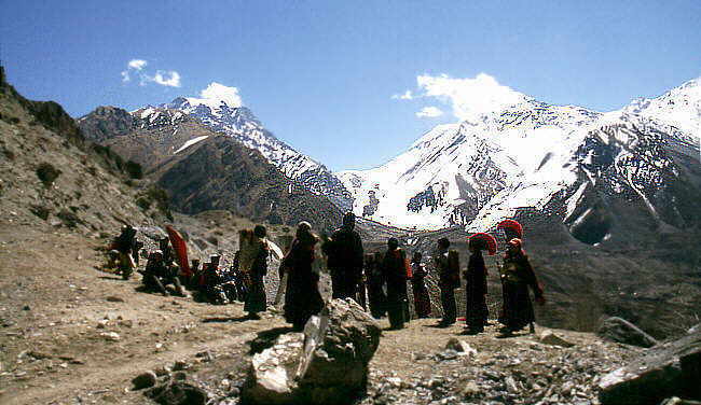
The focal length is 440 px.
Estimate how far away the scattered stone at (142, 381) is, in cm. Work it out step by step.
Endpoints: (131, 383), (157, 377)
Actual size ≈ 35.8 cm
Size in the image = √((157 - 131)² + (383 - 377)²) = 27 px
Distance = focal length · actual size / size in the image = 440 · 35.8 / 27 = 583.4 cm
